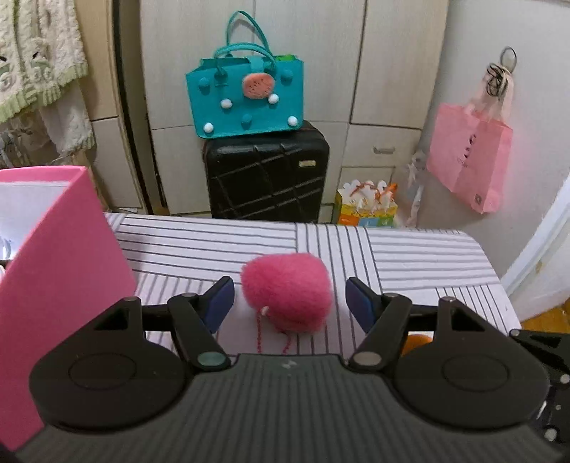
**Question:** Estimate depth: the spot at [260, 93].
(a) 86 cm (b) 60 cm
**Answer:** (b)

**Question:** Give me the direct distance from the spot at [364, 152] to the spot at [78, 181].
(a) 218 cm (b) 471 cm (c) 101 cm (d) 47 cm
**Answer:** (c)

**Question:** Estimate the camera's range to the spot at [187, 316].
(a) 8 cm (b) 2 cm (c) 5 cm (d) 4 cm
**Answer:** (a)

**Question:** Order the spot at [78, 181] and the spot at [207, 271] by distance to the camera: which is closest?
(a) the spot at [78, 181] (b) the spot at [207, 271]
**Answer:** (a)

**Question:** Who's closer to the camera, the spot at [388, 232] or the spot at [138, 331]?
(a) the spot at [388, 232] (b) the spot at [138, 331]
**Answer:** (b)

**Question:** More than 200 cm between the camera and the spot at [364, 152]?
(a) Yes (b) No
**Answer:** (b)

